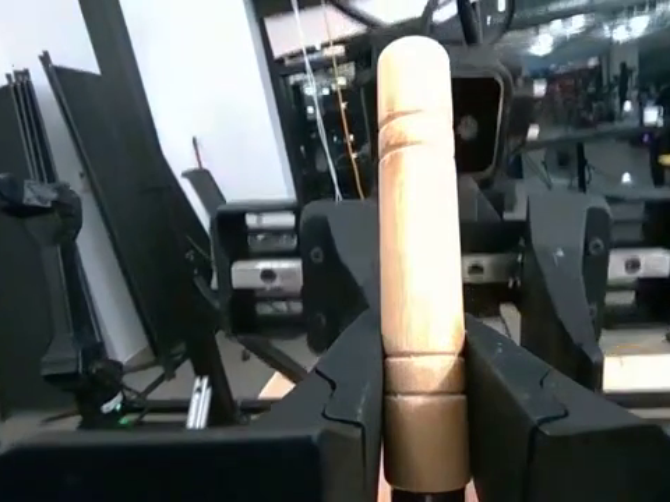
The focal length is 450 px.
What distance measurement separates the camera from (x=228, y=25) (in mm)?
3412

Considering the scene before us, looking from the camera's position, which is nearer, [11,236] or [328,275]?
[328,275]

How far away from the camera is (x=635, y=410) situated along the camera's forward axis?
55.6cm

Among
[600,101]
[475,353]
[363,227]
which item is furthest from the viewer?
[600,101]

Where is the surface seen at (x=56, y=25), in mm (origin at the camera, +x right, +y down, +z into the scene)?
(-1577, -1286, 2725)

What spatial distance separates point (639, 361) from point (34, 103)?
3.072 metres

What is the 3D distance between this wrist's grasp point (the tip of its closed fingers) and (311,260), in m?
0.068

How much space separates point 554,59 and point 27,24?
3.390 metres

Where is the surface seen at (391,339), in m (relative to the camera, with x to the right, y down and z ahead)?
(0.011, 0.017, 0.088)

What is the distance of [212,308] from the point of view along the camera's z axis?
659 mm

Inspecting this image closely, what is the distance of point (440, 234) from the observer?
0.090 m

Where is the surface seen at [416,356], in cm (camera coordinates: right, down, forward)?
(1.6, 2.0, 8.5)

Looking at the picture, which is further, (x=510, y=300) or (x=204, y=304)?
(x=204, y=304)

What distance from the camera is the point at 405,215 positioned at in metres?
0.091

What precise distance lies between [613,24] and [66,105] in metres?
3.532

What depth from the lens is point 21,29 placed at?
2.706 m

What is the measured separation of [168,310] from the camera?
10.021 ft

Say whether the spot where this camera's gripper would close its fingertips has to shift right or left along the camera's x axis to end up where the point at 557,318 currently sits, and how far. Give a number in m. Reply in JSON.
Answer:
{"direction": "right", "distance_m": 0.038}

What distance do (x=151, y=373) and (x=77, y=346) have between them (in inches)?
97.65

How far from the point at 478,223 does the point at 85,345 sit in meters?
0.777

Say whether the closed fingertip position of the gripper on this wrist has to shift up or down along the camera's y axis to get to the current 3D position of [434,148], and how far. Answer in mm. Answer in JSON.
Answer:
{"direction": "up", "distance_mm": 40}

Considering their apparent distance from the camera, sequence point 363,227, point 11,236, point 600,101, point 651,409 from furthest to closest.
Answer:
point 600,101 → point 11,236 → point 651,409 → point 363,227

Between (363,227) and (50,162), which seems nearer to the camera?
(363,227)

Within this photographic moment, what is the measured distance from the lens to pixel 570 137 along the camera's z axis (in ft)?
10.893

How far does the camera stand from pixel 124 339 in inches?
118.53

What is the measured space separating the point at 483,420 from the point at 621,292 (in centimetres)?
13.8

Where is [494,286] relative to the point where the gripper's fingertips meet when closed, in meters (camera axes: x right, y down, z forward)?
(0.041, -0.005, 0.063)
